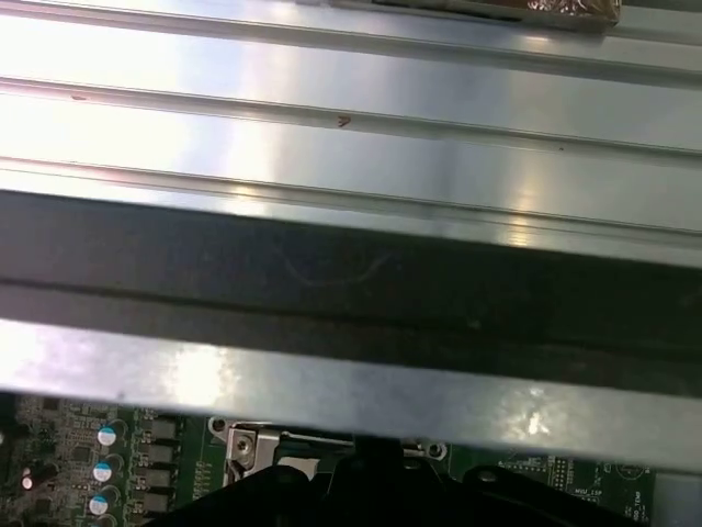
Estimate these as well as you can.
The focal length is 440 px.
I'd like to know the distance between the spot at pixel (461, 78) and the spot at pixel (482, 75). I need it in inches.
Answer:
0.4
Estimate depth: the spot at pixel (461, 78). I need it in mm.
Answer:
221
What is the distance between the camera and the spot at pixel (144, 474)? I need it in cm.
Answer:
19.0
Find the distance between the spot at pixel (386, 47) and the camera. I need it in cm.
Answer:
22.2
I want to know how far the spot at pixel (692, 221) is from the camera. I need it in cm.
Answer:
21.7
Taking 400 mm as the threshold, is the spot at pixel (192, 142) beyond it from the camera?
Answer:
No.
